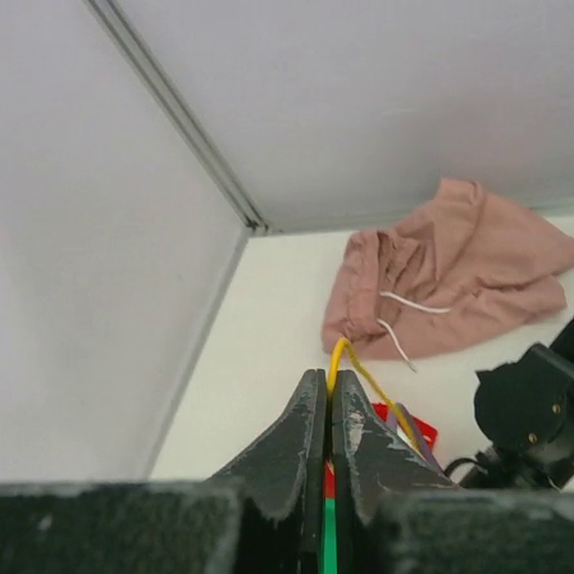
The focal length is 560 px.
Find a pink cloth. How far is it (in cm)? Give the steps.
Pixel: (474, 255)
Opposite edges: (324, 318), (551, 224)
Apparent span = √((551 − 324)² + (318 − 224)²) = 246 px
Real span ≈ 35.2 cm
Distance = focal length × real span / apparent span = 560 × 35.2 / 246 = 80.1 cm
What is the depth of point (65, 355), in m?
0.740
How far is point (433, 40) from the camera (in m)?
0.725
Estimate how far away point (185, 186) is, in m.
0.954
